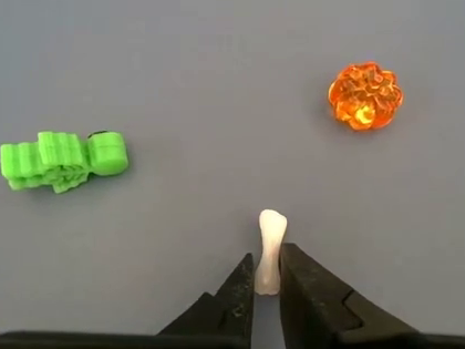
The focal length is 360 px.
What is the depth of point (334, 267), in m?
0.107
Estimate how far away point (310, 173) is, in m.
0.115
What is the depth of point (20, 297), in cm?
10.1
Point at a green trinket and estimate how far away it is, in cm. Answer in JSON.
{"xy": [61, 162], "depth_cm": 9.9}
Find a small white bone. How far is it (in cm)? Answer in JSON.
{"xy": [270, 253], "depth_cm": 10.3}
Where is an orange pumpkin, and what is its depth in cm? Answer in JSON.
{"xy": [365, 95], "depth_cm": 11.6}
